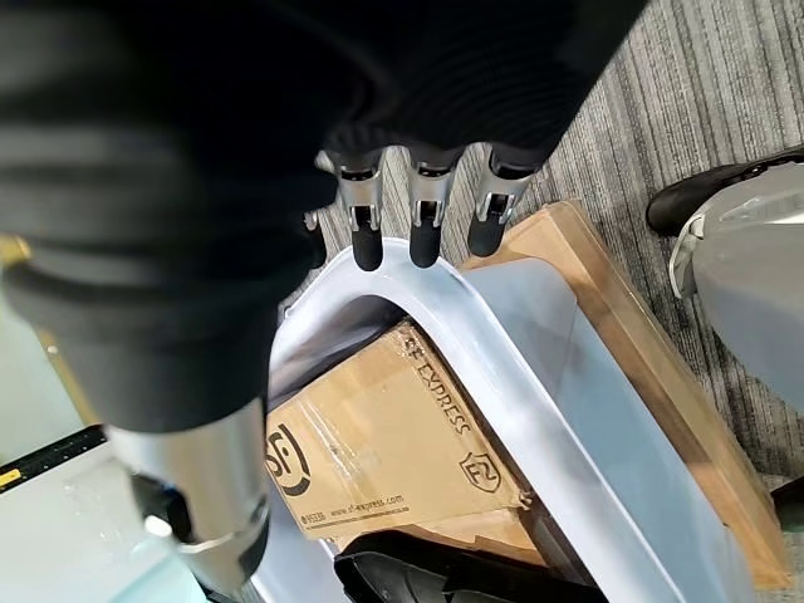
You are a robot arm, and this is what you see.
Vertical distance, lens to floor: 0.64 m
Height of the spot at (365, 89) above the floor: 0.59 m
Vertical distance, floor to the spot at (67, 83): 0.62 m
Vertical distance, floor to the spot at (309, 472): 0.42 m
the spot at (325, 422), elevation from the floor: 0.42 m
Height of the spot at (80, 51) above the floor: 0.62 m
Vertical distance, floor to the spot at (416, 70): 0.58 m
